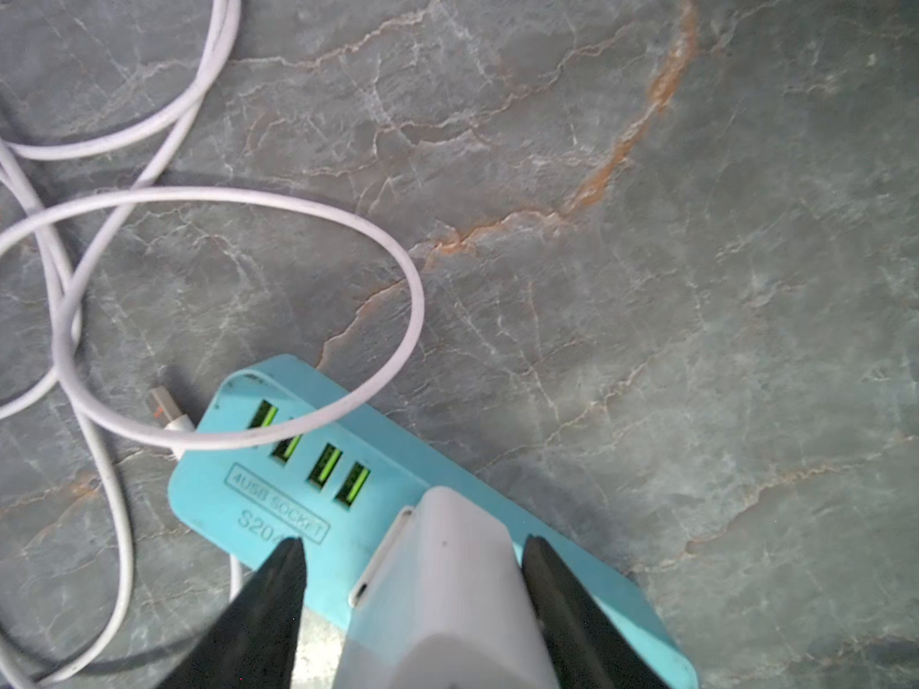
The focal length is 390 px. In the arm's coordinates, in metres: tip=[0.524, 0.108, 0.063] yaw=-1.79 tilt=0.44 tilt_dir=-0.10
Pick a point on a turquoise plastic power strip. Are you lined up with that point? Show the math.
Turquoise plastic power strip: pixel (326, 487)
Where the gripper would land: (413, 532)
Error right in the picture ≈ -0.026 m
Error up in the picture ≈ 0.010 m
Picture right, in the arm's axes = (cos(yaw), sin(yaw)) = (cos(-1.79), sin(-1.79)) = (-0.217, -0.976)
Picture up, in the arm's axes = (-sin(yaw), cos(yaw)) = (0.976, -0.217)
Move = error right × picture right + error up × picture up = -0.026 × (-0.217, -0.976) + 0.010 × (0.976, -0.217) = (0.015, 0.023) m
Goal = tip + move = (0.524, 0.108) + (0.015, 0.023) = (0.539, 0.131) m
Distance to move = √(0.015² + 0.023²) = 0.027 m
Lined up (within 0.02 m)? 0.027 ≥ 0.02, so no
